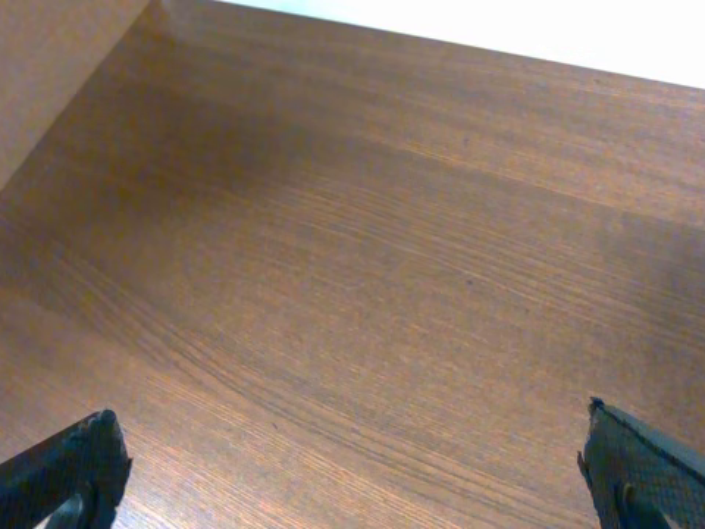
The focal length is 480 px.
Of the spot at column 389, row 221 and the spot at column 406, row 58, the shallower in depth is the spot at column 389, row 221.
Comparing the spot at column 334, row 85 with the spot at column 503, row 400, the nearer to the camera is the spot at column 503, row 400.
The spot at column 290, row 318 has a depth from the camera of 41.8 cm.
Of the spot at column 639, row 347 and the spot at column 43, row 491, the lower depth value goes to the spot at column 43, row 491.
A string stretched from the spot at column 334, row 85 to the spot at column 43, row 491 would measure 50.8 cm.
